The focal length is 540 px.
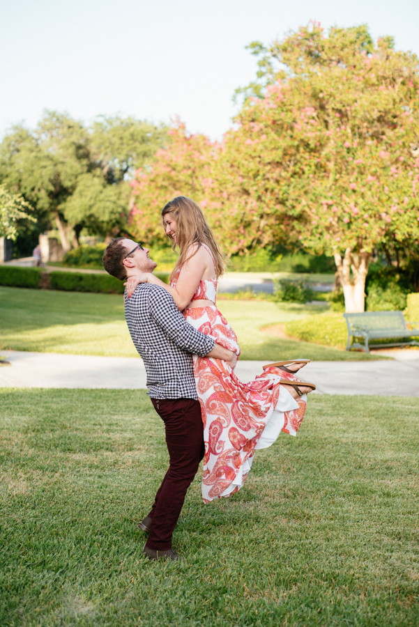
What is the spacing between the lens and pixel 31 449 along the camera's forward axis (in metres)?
4.34

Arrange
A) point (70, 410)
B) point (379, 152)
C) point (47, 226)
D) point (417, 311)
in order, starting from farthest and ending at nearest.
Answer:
point (47, 226)
point (417, 311)
point (379, 152)
point (70, 410)

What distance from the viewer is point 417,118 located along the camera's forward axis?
10.4 m

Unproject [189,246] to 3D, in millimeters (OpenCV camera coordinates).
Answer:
(-100, -345, 2760)

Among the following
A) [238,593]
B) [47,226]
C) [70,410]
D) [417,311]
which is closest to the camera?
[238,593]

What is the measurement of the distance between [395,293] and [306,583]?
11.8 m

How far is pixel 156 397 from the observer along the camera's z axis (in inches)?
107

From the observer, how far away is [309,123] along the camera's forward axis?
11.2 meters

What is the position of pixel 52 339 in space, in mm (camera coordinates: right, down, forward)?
(-3121, 520, 10711)

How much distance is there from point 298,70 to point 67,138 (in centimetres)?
2965

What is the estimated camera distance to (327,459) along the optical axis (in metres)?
4.43

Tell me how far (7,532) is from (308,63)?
477 inches

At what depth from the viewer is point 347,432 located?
517 centimetres

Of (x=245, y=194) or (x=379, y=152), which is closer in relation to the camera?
(x=379, y=152)

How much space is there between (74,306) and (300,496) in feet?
53.4

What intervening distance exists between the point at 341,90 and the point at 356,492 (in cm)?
924

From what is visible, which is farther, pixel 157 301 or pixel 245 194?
pixel 245 194

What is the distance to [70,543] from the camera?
2918 mm

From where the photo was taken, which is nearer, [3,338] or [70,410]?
[70,410]

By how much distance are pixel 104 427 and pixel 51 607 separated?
269 cm

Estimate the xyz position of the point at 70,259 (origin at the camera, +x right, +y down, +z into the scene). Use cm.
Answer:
(-1026, -398, 3962)

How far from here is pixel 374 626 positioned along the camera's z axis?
231cm

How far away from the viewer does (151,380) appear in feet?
9.03
